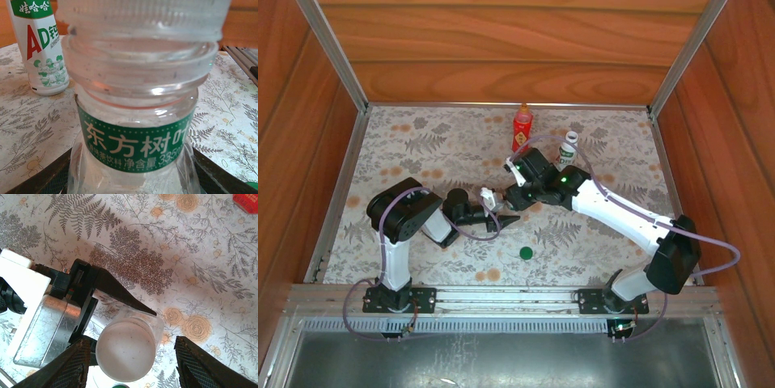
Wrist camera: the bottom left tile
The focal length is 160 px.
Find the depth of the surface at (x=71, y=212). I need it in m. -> Roughly 0.302 metres
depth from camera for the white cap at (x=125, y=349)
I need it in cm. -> Roughly 10.0 centimetres
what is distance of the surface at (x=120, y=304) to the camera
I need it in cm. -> Roughly 27.0 centimetres
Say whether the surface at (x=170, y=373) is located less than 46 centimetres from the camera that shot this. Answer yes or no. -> Yes
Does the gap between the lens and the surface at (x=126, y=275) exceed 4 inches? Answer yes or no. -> Yes
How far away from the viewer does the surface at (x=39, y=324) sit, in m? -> Roughly 0.102 metres
